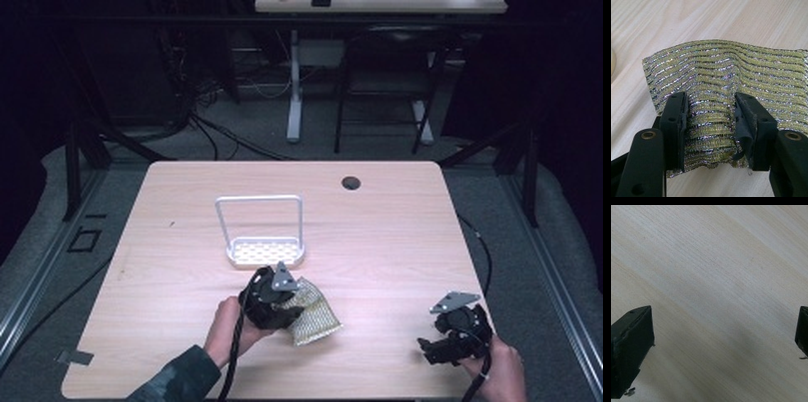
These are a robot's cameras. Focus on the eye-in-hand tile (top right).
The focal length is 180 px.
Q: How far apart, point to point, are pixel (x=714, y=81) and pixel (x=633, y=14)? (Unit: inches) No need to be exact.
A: roughly 6 in
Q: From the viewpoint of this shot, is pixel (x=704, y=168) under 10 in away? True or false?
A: true
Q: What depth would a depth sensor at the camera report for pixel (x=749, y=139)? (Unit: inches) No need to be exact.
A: 3 in, roughly.
